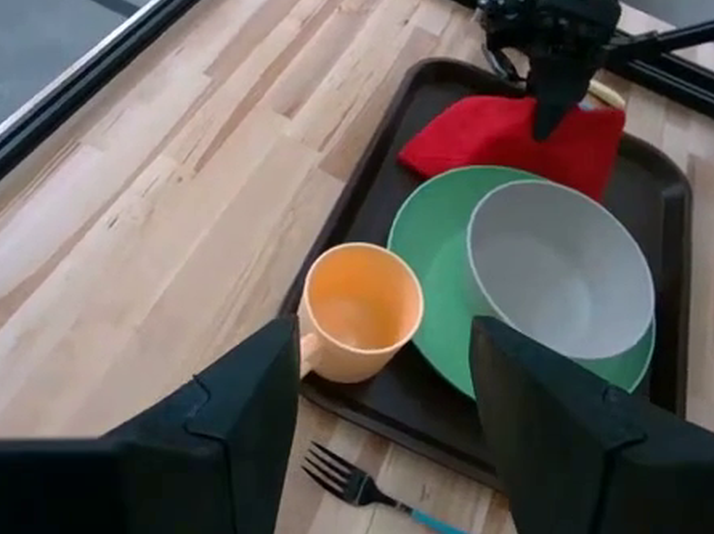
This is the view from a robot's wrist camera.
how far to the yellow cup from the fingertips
About 33.5cm from the yellow cup.

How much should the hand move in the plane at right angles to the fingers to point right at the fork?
1.2cm left and 23.7cm down, roughly.

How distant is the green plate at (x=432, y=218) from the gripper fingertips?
That's about 40.5cm.

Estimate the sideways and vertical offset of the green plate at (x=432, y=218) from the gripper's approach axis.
It's 7.3cm right and 8.6cm down in the gripper's frame.

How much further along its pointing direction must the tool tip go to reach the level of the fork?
21.0cm.

